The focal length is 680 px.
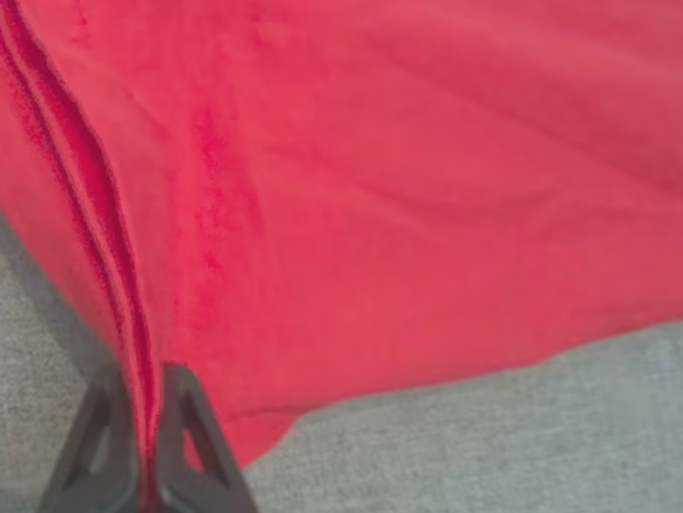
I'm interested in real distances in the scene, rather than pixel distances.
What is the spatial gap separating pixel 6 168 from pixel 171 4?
0.052 meters

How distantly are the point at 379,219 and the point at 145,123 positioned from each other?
53 mm

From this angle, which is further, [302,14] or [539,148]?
[539,148]

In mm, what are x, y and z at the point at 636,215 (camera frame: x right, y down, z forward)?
(68, -9, 184)

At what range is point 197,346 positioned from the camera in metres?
0.126

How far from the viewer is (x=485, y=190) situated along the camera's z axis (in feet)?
0.542

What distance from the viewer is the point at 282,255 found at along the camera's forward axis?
0.139 m

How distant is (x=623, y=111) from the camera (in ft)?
0.603

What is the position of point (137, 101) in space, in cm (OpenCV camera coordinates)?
(-4.0, -3.1, 13.3)

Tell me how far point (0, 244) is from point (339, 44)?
85mm

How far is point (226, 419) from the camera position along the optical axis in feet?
0.424

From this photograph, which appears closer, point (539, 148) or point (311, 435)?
point (311, 435)

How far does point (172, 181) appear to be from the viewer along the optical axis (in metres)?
0.133

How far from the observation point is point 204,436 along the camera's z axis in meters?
0.085

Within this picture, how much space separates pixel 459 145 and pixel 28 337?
0.337 feet

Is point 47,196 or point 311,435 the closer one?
point 47,196

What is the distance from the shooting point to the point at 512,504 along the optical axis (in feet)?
0.528
